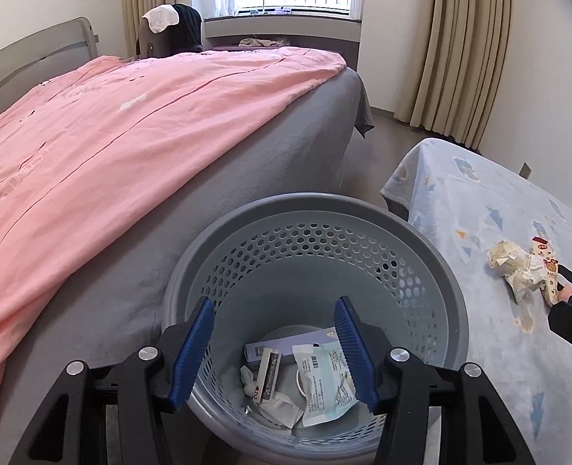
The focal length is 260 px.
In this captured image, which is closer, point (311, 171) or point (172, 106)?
point (172, 106)

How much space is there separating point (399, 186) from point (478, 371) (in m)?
0.59

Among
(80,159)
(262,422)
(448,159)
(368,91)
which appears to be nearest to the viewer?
(80,159)

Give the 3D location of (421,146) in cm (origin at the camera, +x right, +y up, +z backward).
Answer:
(28.3, 18.0, -46.8)

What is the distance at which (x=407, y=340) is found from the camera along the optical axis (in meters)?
0.26

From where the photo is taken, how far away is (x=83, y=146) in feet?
0.83

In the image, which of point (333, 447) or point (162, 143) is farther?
point (162, 143)

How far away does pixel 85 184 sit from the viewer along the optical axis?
0.20 m

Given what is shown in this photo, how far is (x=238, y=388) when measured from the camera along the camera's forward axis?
335mm

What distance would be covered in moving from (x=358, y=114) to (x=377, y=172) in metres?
0.32

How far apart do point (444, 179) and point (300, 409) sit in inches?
16.97

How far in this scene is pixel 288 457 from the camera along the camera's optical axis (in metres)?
0.11

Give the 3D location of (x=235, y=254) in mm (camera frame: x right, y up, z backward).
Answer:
(-55, -24, -279)

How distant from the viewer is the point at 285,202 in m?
0.28

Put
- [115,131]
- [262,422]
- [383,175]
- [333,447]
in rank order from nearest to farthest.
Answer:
[333,447], [115,131], [262,422], [383,175]

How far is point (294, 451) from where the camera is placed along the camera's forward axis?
115 mm

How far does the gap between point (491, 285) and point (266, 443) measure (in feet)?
0.92

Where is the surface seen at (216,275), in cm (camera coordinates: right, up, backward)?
(-7.2, -4.4, -25.9)

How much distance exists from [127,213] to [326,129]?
457 mm

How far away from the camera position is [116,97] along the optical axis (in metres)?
0.36

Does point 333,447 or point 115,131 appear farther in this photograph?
point 115,131

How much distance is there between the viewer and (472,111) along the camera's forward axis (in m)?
1.36

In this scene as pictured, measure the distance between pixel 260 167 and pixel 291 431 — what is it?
1.262ft
